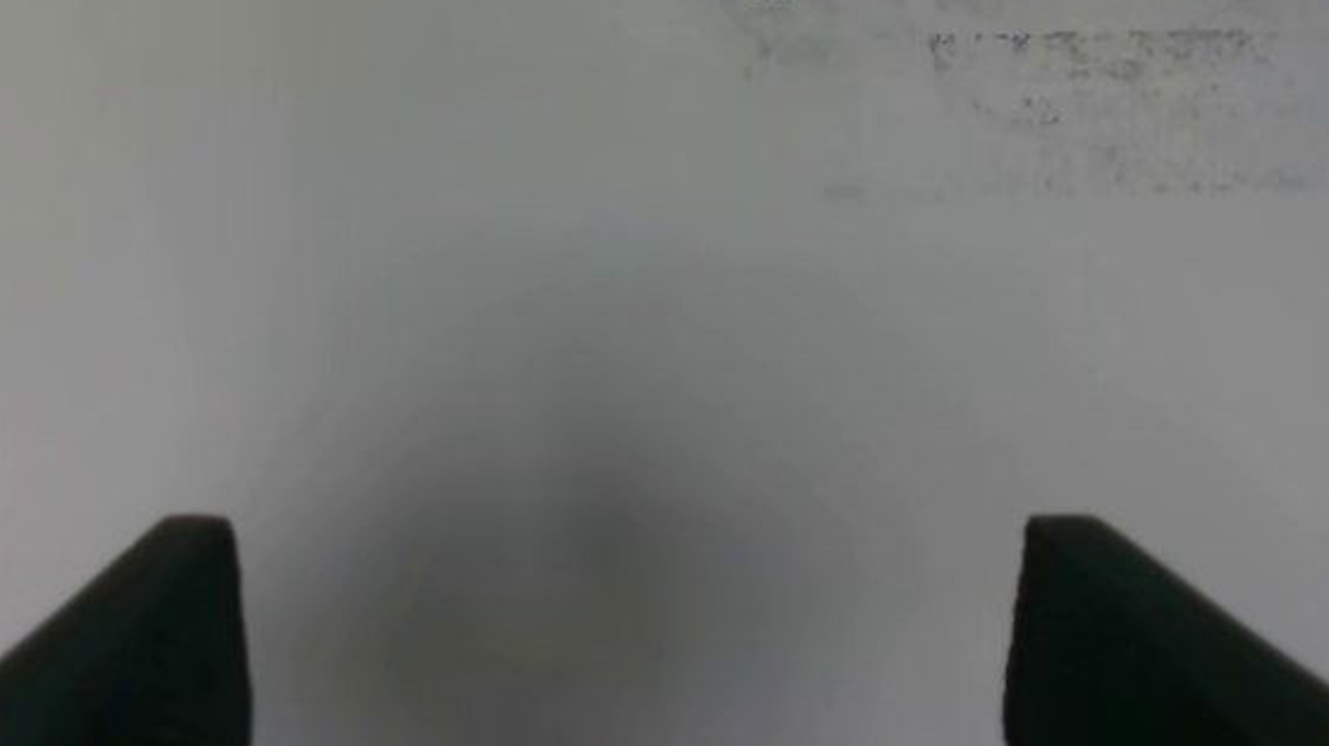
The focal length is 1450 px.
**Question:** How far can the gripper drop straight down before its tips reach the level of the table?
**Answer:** 20.9 centimetres

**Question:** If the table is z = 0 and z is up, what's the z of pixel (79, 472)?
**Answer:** 0.0 centimetres

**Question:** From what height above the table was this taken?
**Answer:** 32.8 centimetres

